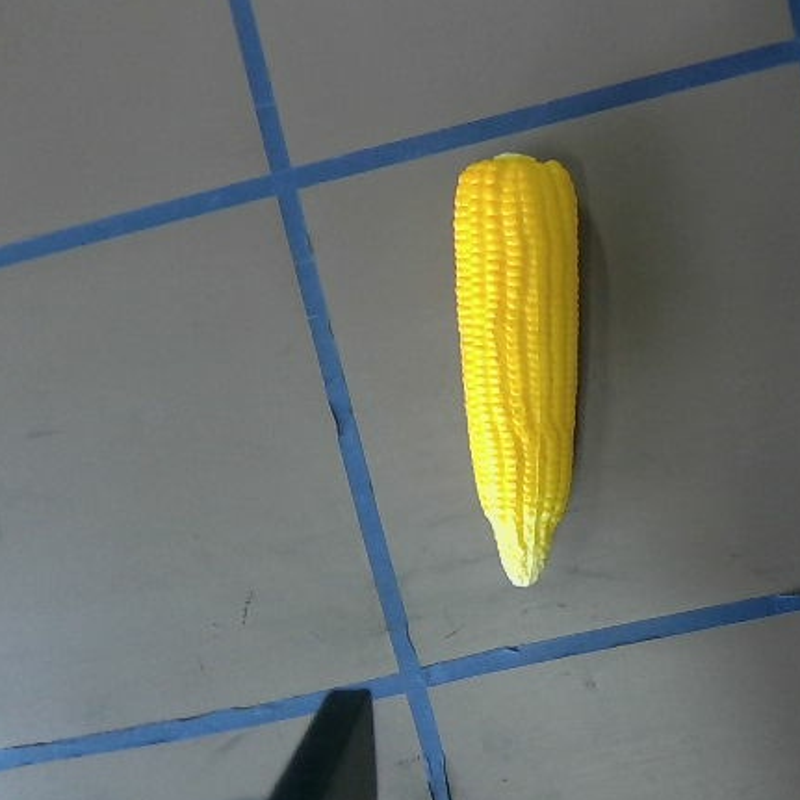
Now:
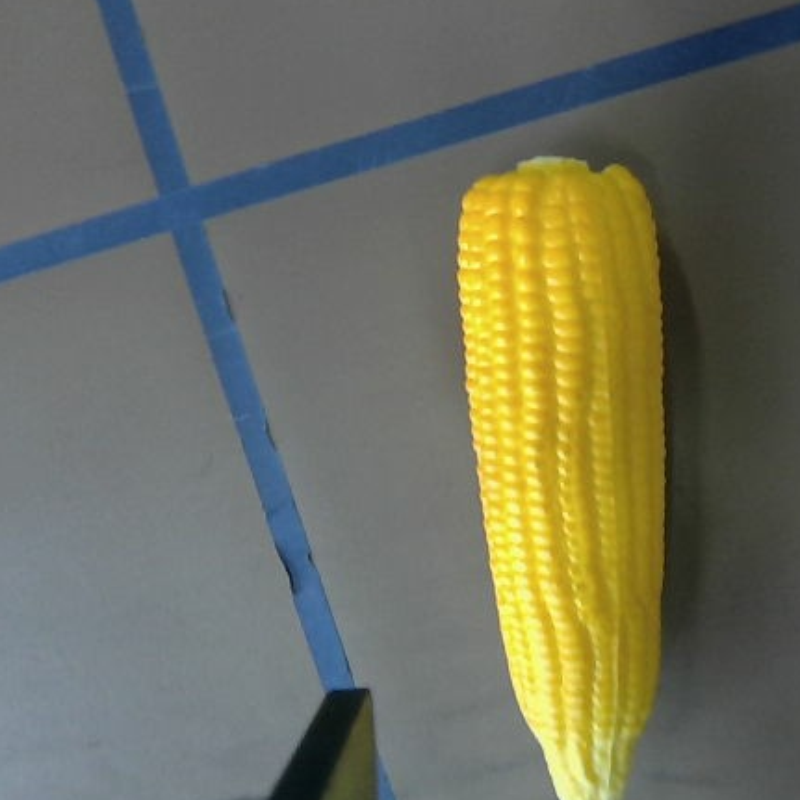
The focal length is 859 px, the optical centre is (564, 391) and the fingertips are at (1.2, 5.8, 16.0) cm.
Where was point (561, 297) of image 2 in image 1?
[511, 232]
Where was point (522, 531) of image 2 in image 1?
[483, 376]
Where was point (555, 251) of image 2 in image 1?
[509, 205]
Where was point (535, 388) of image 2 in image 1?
[493, 286]
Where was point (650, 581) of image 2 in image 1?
[563, 416]
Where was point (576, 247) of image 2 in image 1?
[521, 203]
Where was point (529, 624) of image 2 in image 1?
[485, 436]
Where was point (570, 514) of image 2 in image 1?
[512, 365]
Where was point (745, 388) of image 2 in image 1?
[635, 309]
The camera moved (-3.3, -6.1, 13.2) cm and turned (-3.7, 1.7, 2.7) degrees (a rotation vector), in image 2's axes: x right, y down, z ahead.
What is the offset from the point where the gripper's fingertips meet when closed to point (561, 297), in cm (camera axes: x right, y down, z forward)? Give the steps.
In image 1: (511, 232)
Lens distortion: small
Without the rotation = (511, 232) rotated by (3.7, -1.7, -2.7) degrees = (476, 177)
Shift in y = 177 - 297 = -120 px
Pixels from centre = 177 - 391 = -214 px
Depth = (focal length * move down - pixels from centre * move ahead) / shift = (859 * (-6.1) - (-214) * 13.2) / (-120) = (-5239.9 - (-2824.8)) / (-120) = -2415.1 / (-120) = 20.1 cm
Right of the camera = (x - centre x) * depth / focal length = (561 - 564) * 20.1 / 859 = -0.1 cm
Down from the camera = (y - centre y) * depth / focal length = (297 - 391) * 20.1 / 859 = -2.2 cm
Offset = (right, down, depth) - fingertips = (-0.1, -2.2, 20.1) - (1.2, 5.8, 16.0) = (-1.3, -8.0, 4.1) cm
Is that point where the fingertips would close? no
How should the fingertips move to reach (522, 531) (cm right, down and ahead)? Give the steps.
In image 1: (483, 376)
Lens distortion: small
Without the rotation = (483, 376) rotated by (3.7, -1.7, -2.7) degrees = (455, 325)
Shift in y = 325 - 531 = -206 px
Pixels from centre = 325 - 391 = -66 px
Depth = (focal length * move down - pixels from centre * move ahead) / shift = (859 * (-6.1) - (-66) * 13.2) / (-206) = (-5239.9 - (-871.2)) / (-206) = -4368.7 / (-206) = 21.2 cm
Right of the camera = (x - centre x) * depth / focal length = (522 - 564) * 21.2 / 859 = -1.0 cm
Down from the camera = (y - centre y) * depth / focal length = (531 - 391) * 21.2 / 859 = 3.5 cm
Offset = (right, down, depth) - fingertips = (-1.0, 3.5, 21.2) - (1.2, 5.8, 16.0) = (-2.2, -2.3, 5.2) cm
Is that point where the fingertips would close? no
